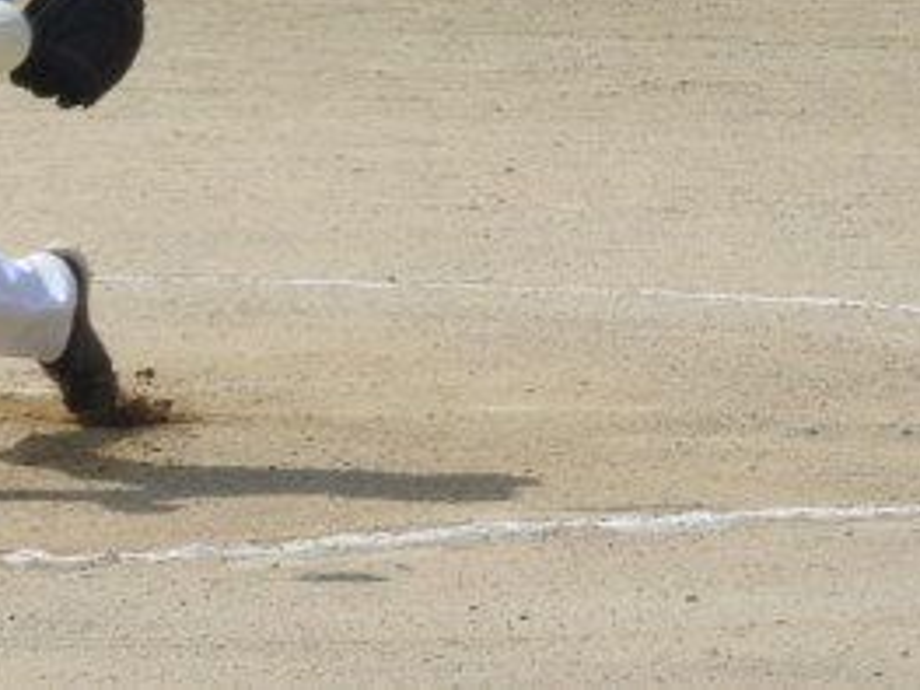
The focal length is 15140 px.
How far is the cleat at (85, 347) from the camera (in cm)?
2200.0
